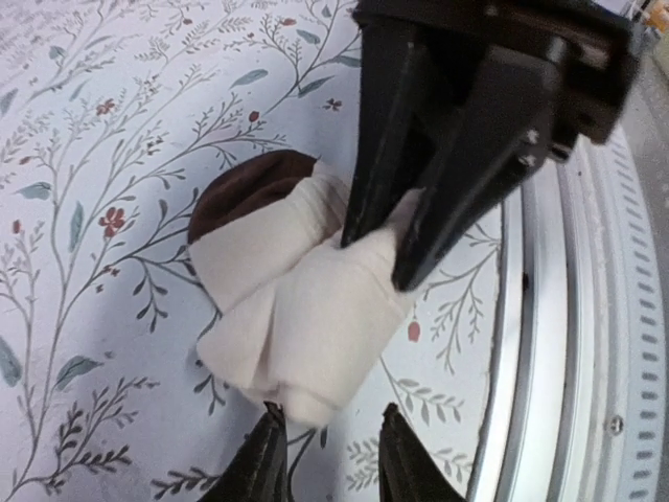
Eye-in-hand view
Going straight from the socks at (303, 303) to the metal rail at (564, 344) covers 13.1 centimetres.
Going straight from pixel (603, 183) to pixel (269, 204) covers 21.5 centimetres.
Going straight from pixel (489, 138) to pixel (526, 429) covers 12.3 centimetres.
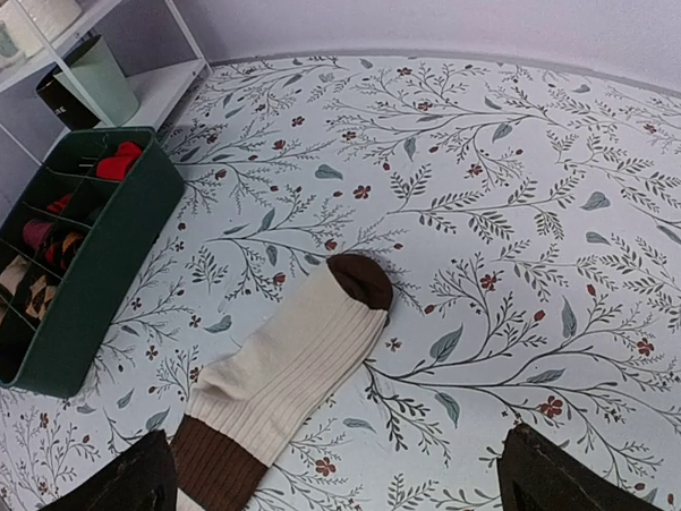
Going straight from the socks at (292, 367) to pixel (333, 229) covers 12.7 centimetres.
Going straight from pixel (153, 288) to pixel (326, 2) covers 41.6 centimetres.
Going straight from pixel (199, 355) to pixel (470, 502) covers 24.3 centimetres.
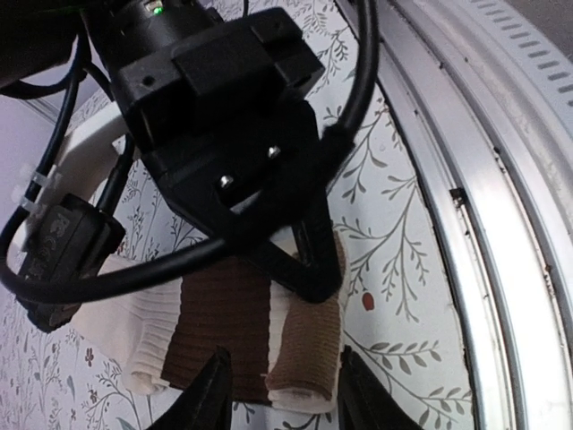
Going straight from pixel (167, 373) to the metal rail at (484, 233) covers 17.4 centimetres.
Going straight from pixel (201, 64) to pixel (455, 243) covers 12.3 centimetres.
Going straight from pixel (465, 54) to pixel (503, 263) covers 13.5 centimetres.
